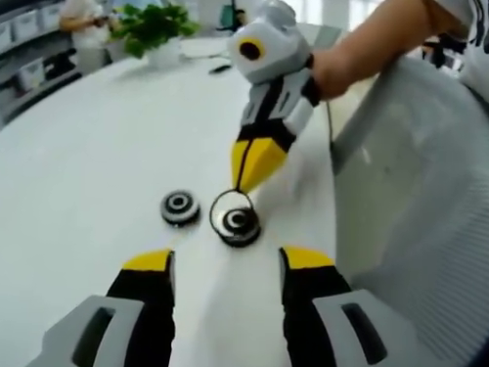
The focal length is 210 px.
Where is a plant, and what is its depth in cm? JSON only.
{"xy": [147, 28], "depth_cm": 64.0}
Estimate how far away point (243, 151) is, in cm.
18.5
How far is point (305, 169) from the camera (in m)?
0.269
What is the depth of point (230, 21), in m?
1.733
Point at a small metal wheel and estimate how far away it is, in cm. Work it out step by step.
Pixel: (180, 207)
Edges: (160, 209), (200, 209)
Size in the image = 200 - 160 = 40 px
True size ≈ 4.1 cm
Depth = focal length * true size / size in the image = 210 * 4.1 / 40 = 21.5 cm
